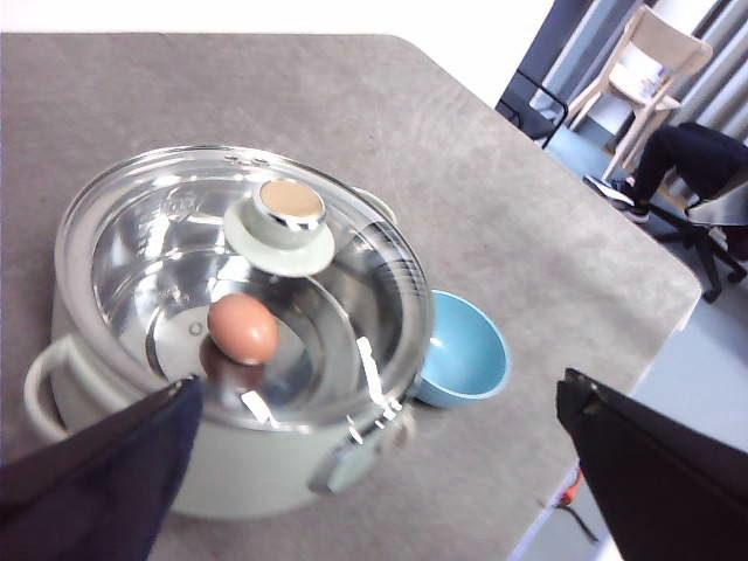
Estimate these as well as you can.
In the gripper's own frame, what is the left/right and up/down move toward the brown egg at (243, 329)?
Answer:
left by 9.8 centimetres; down by 9.0 centimetres
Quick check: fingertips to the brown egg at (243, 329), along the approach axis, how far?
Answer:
around 22.3 centimetres
